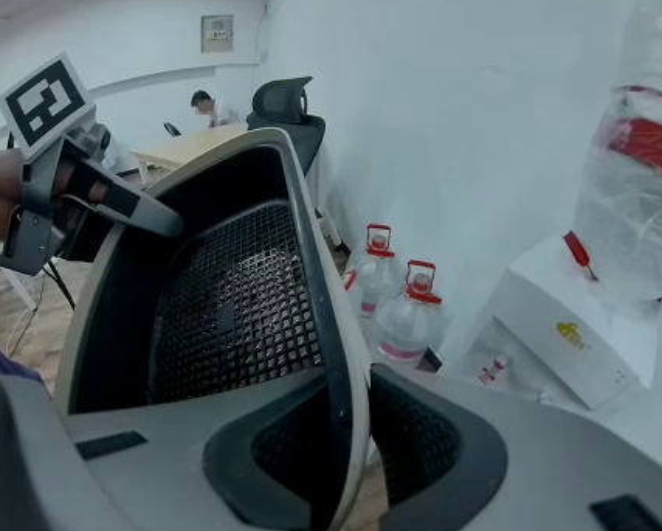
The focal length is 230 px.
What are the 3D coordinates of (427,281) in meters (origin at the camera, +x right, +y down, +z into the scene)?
(0.331, 0.059, 0.762)

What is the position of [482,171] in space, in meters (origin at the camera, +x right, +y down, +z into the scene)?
(0.445, -0.277, 0.568)

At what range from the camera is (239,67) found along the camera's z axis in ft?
8.893

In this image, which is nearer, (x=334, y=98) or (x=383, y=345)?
(x=383, y=345)

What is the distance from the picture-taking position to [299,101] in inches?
27.88

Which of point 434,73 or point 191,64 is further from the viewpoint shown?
point 191,64

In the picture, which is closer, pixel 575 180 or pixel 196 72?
pixel 575 180

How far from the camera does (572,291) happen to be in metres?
0.246

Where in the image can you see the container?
(230,308)

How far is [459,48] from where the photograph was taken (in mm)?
477

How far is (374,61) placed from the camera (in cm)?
84.0

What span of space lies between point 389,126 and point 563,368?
101.2cm

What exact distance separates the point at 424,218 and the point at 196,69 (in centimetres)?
389.5

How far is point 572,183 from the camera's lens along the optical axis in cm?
34.3

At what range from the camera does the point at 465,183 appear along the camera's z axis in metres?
0.638

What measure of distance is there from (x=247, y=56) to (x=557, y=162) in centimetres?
401.3

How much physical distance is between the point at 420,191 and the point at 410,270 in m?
0.315

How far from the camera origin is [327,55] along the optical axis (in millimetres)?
1172
